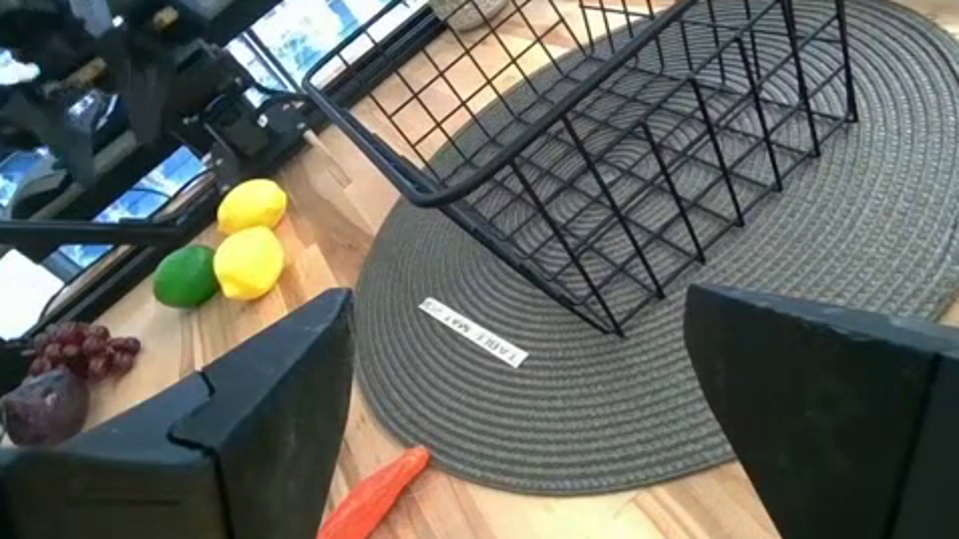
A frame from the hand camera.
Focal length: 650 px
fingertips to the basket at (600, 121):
14in
